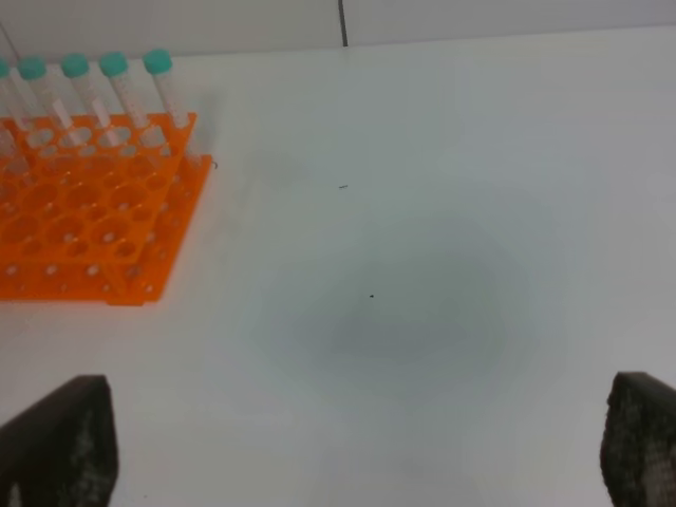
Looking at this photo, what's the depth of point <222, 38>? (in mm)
approximately 711mm
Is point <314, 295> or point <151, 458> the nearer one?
point <151, 458>
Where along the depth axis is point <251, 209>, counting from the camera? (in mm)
approximately 545mm
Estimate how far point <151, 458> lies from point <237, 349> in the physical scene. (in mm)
approximately 90mm
